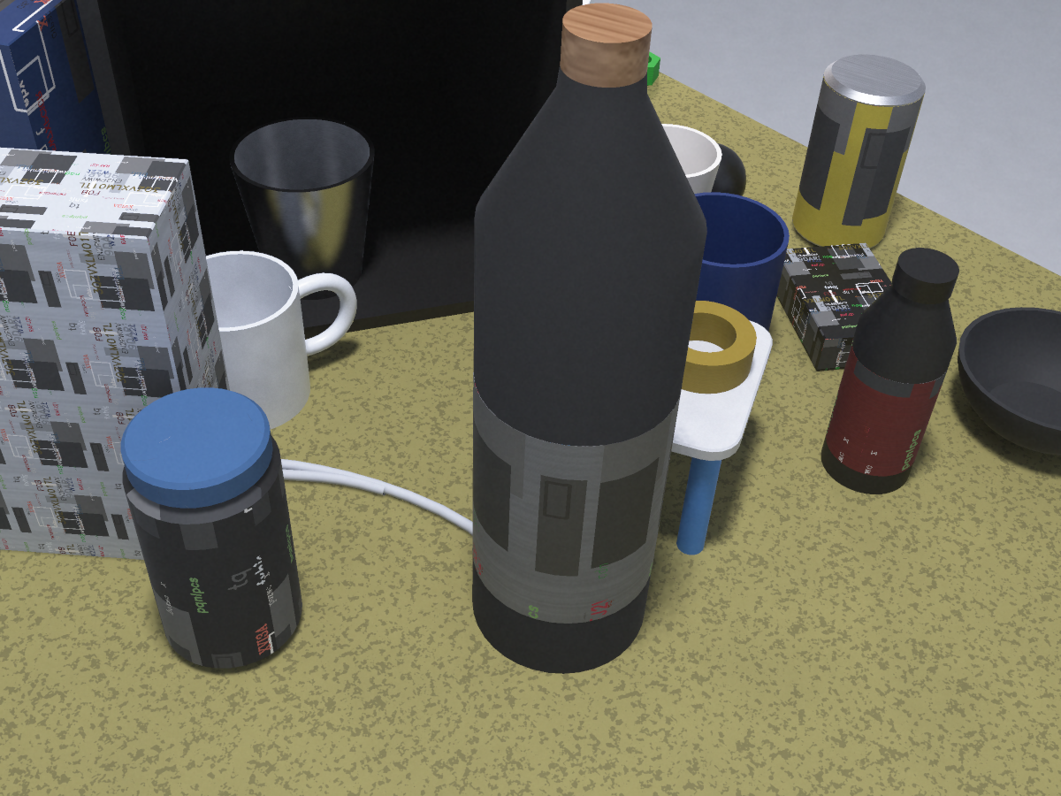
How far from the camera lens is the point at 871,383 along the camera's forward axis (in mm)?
626

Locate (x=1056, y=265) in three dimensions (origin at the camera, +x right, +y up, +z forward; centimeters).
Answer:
(91.0, 22.9, 206.9)

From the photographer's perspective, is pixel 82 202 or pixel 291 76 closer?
pixel 82 202

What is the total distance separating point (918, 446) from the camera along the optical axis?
2.161 feet

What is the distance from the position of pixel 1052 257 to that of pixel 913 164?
34.2 cm

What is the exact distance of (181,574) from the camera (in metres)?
0.519

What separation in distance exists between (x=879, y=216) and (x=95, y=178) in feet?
1.743

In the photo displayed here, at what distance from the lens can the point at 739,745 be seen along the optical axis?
55.2cm

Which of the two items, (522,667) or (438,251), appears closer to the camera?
(522,667)

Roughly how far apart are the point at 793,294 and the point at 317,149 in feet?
1.054

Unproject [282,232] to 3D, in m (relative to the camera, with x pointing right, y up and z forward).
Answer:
(-0.150, 0.100, 0.724)

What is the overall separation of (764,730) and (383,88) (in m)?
0.628

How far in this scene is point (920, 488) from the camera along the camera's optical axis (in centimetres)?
67.7

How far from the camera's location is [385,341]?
755 millimetres

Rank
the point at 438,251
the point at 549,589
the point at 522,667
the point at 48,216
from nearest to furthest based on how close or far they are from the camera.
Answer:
1. the point at 48,216
2. the point at 549,589
3. the point at 522,667
4. the point at 438,251

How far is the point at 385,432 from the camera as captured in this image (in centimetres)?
69.5

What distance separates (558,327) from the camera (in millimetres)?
434
